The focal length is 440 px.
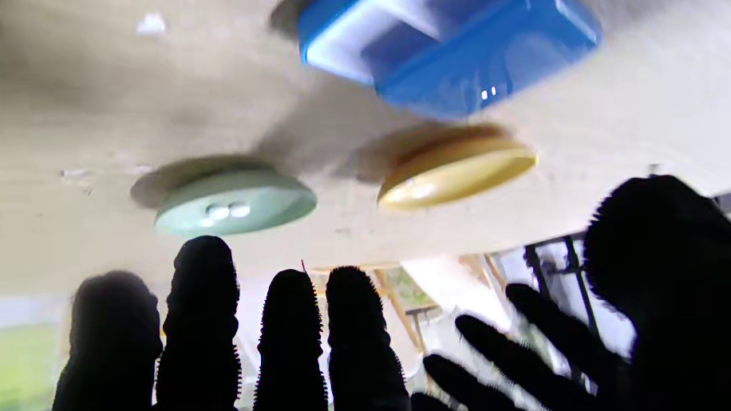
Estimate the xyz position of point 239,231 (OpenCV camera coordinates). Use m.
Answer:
(-0.091, 0.019, 0.305)

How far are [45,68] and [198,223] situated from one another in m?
0.161

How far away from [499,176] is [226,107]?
22.1 cm

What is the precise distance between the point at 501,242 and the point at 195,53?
2.498 ft

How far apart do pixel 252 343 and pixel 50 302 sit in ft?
0.899

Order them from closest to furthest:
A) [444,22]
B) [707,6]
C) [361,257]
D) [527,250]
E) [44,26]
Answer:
[44,26] → [444,22] → [707,6] → [361,257] → [527,250]

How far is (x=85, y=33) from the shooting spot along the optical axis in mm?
117

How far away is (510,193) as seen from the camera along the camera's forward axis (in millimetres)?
454

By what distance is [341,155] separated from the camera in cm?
25.5

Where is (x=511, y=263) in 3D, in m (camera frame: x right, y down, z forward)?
(0.332, 0.136, 1.073)

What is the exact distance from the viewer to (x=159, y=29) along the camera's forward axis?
0.124 m

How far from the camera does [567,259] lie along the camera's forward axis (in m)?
1.347

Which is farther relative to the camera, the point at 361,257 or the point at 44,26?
the point at 361,257

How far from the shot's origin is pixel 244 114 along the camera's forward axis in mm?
184

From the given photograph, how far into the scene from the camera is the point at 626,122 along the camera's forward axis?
1.042 ft

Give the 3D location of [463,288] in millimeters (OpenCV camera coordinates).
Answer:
(185, 162, 883)

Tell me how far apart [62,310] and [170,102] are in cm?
48.4

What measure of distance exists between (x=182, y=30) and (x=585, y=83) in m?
0.199

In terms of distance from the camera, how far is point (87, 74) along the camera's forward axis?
0.134 metres

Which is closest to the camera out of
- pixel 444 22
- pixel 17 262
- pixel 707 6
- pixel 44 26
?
pixel 44 26

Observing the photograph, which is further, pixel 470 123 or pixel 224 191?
pixel 470 123

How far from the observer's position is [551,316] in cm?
25.8

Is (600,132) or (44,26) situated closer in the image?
(44,26)
